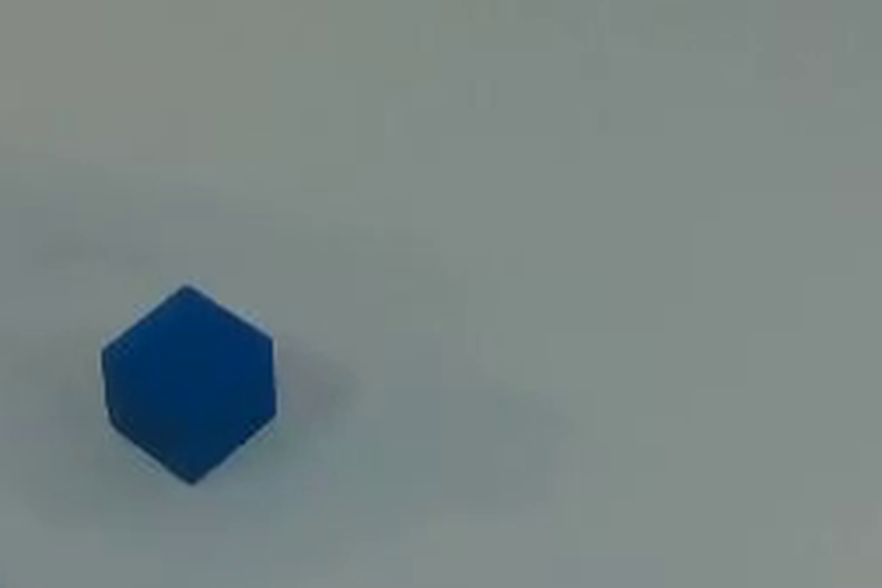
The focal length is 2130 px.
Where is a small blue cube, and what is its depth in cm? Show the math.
Location: (187, 372)
Edges: (127, 435), (255, 327)
Apparent size = √((255 − 127)² + (435 − 327)²) = 167 px
Real size ≈ 4.0 cm
Depth = focal length × real size ÷ apparent size = 2130 × 4.0 ÷ 167 = 51.0 cm
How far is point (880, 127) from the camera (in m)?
0.580
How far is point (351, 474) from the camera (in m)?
0.500
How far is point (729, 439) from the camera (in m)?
0.508
